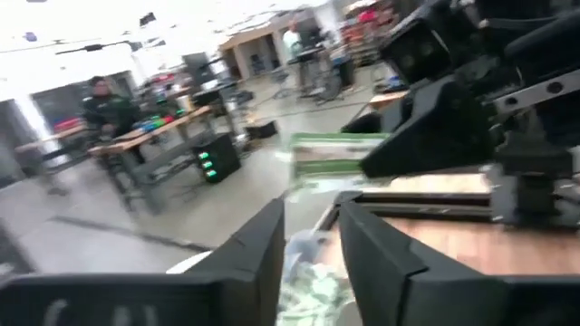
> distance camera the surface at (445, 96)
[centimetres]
Approximately 18.1 centimetres
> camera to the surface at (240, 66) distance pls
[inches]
Approximately 222.0 inches
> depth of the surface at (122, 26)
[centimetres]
Approximately 486.8 centimetres
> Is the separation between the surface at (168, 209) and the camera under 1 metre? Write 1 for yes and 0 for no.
0
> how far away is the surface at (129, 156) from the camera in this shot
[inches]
Approximately 121.8 inches
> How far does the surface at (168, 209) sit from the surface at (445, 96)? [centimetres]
Approximately 343.8 centimetres
